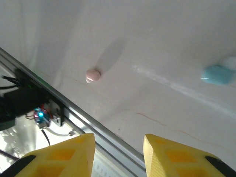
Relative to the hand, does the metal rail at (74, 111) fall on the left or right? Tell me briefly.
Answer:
Left, judging by the image.
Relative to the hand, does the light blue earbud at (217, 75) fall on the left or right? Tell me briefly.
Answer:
Right, judging by the image.
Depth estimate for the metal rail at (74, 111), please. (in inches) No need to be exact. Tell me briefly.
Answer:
Around 11 in.
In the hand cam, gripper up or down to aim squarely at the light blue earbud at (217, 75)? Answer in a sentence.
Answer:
Head up to aim at the light blue earbud at (217, 75).
